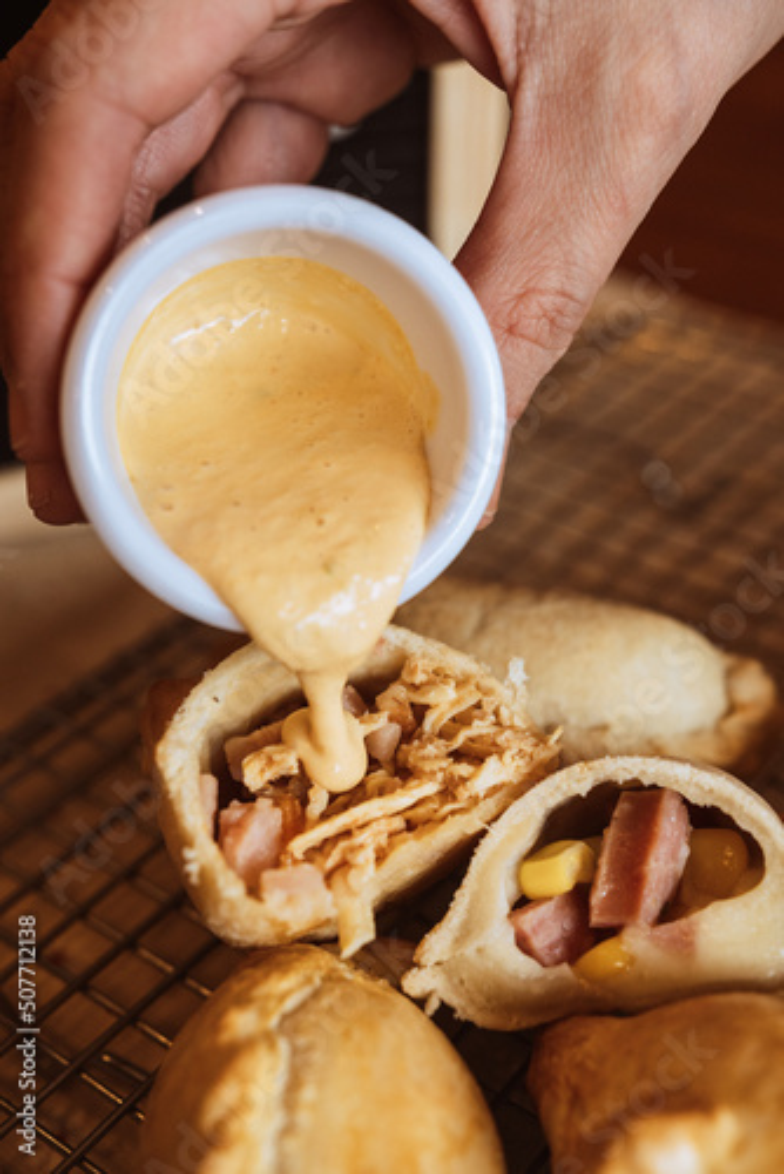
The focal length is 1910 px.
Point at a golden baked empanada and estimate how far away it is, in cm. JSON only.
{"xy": [311, 830], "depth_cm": 28.9}
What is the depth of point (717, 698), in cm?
35.1
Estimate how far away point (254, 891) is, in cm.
28.5
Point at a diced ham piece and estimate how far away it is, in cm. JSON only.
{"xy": [639, 858], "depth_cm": 28.8}
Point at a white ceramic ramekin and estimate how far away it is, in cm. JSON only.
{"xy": [339, 247], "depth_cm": 27.6}
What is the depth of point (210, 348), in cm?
28.2
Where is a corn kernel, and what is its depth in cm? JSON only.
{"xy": [557, 869], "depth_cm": 29.0}
